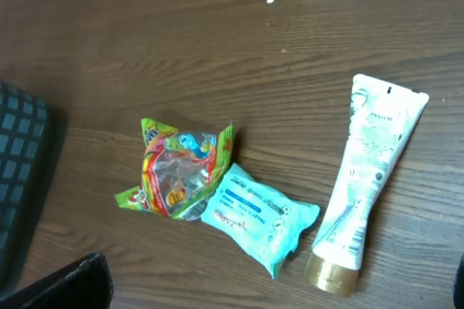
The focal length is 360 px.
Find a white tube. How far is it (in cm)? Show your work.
Location: (387, 106)
Opposite edges: (328, 290), (392, 84)
Size in the image = sqrt((392 - 328)**2 + (290 - 84)**2) = 216 px
Actual size ~ 20.9 cm
Depth = focal length * actual size / size in the image = 360 * 20.9 / 216 = 34.8 cm
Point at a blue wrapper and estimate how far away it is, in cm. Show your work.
Location: (263, 219)
Opposite edges: (217, 189), (296, 243)
Size in the image = sqrt((296 - 217)**2 + (243 - 189)**2) = 96 px
Actual size ~ 10.8 cm
Depth = focal length * actual size / size in the image = 360 * 10.8 / 96 = 40.5 cm
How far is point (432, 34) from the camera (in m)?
0.373
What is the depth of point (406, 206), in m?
0.344
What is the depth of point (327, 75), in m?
0.419
